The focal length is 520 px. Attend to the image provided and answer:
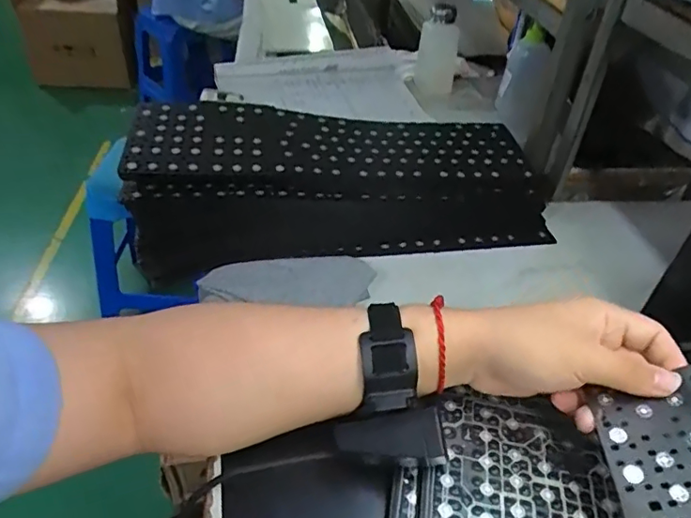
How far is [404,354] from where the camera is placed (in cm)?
34.0

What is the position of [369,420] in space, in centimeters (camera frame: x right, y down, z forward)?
(1.6, 10.6, 34.4)

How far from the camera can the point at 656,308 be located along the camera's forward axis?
1.399 feet

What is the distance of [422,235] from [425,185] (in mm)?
54

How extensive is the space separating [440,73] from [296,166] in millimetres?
480

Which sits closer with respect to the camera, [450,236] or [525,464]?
[525,464]

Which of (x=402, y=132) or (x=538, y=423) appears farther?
(x=402, y=132)

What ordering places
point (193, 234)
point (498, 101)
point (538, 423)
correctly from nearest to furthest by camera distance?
1. point (538, 423)
2. point (193, 234)
3. point (498, 101)

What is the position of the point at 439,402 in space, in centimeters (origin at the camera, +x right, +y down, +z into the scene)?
(6.8, 10.4, 37.9)

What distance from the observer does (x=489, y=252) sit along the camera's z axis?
565 millimetres

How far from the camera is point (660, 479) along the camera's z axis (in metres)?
0.29

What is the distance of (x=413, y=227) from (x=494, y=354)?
25.4 centimetres

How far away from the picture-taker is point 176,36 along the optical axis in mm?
2024

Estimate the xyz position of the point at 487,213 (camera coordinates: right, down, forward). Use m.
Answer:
(0.158, -0.051, 0.581)

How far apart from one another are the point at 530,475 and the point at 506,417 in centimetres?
4.5

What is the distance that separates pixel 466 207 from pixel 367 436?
0.32 m

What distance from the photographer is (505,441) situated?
0.36 meters

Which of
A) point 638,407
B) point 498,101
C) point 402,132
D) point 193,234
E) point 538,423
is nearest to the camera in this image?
point 638,407

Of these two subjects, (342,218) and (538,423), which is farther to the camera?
(342,218)

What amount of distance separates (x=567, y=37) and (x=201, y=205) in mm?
431

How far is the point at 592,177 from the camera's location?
69.2 cm

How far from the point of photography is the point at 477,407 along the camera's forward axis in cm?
38.3

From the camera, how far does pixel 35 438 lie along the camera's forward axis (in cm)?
26.8
